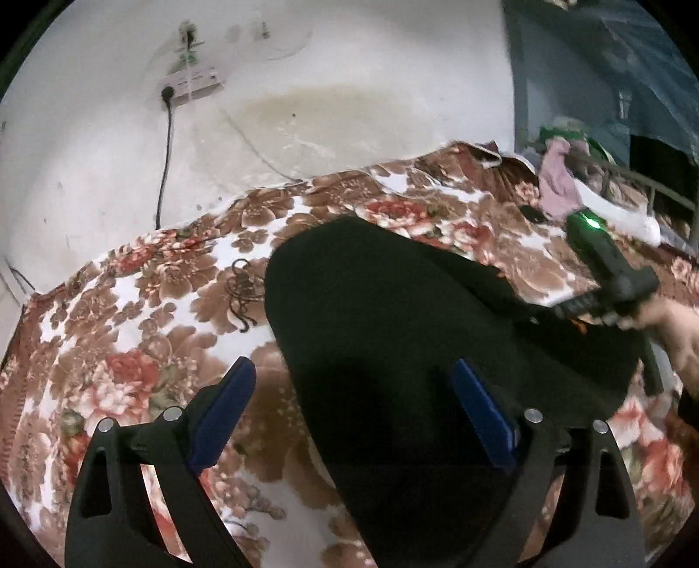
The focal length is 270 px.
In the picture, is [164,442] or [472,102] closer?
[164,442]

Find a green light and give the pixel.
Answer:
(593,223)

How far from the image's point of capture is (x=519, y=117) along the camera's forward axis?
839 millimetres

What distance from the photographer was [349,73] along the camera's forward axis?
0.595 m

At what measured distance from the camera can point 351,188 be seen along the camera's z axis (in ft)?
2.190

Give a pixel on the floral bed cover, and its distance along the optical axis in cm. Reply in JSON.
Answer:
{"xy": [144, 314], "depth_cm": 38.2}

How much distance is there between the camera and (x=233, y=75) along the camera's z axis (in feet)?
1.598

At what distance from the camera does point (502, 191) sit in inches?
27.44

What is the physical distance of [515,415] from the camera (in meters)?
0.072

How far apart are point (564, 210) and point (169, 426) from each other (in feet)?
2.960

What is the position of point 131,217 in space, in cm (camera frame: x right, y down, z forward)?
(-63.8, -20.1, 54.9)

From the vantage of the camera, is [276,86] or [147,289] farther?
[276,86]

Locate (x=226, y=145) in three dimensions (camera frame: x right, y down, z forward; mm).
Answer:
(-342, -382, 585)

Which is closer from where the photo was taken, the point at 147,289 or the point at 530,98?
the point at 147,289

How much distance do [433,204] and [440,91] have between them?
1.583 ft

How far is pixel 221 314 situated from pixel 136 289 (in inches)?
11.14

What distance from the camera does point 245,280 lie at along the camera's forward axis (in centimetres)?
45.4

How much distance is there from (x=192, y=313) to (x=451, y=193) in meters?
0.689

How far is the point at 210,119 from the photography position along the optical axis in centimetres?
52.9
